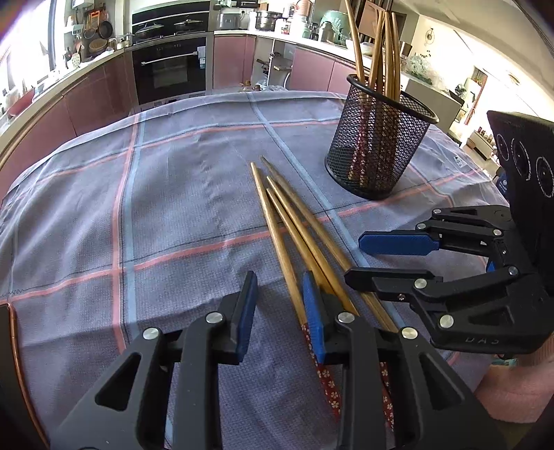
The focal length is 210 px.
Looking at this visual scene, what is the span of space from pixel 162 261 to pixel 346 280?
0.120 m

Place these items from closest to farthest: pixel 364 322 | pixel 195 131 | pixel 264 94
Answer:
pixel 364 322 → pixel 195 131 → pixel 264 94

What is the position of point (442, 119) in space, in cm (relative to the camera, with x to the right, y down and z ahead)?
(81.1, -51.7, 72.6)

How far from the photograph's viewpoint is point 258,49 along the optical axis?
56.74 inches

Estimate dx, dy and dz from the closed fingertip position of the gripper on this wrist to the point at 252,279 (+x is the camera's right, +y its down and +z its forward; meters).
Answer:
(-0.014, -0.005, -0.018)

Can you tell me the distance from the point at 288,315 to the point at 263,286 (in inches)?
0.93

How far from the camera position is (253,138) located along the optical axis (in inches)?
8.70

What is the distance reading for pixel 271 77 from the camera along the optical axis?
56.23 inches

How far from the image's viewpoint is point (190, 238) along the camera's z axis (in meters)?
0.137

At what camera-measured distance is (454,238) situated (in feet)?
0.354

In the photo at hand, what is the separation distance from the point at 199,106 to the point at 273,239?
0.222 metres

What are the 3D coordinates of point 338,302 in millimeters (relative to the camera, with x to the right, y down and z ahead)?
(28, 36, 92)

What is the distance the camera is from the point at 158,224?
0.456ft

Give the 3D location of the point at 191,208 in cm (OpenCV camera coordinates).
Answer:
(-6.6, -1.2, 15.2)

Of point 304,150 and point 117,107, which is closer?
point 304,150

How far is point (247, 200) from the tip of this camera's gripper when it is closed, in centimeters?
6.8

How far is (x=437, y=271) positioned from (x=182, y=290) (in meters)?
0.202

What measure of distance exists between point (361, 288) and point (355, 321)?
55mm

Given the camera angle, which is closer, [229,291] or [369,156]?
[229,291]

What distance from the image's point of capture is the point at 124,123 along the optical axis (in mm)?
212

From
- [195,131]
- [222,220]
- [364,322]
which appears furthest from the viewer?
[195,131]

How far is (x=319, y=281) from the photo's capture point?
0.423 ft

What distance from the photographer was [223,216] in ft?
0.501

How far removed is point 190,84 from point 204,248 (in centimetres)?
232.3

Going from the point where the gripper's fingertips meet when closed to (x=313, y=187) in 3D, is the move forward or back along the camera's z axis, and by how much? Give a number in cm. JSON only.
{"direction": "forward", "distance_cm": 5.6}

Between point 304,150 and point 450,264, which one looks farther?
point 304,150

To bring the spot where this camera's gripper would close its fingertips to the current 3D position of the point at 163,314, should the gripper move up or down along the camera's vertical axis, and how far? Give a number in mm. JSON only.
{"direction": "down", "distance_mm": 18}
